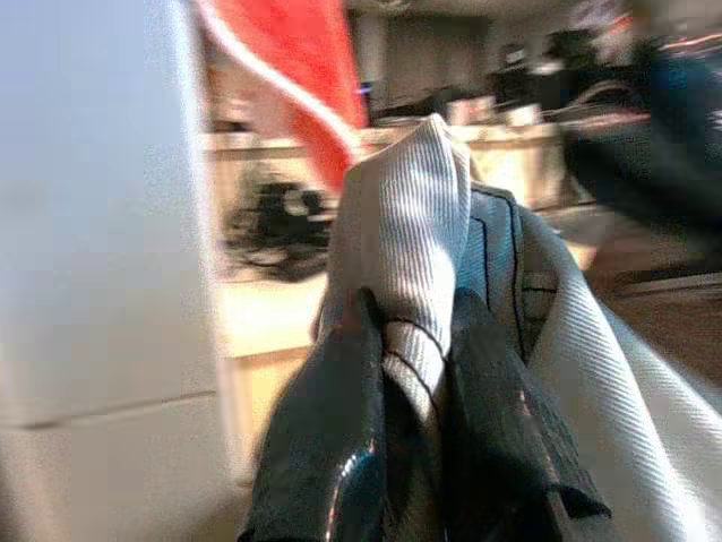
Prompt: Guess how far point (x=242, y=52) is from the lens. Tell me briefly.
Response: Roughly 10.9 inches.

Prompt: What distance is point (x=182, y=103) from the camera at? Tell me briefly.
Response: Around 9.0 inches.

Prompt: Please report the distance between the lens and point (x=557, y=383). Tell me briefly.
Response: Estimated at 3.5 inches.

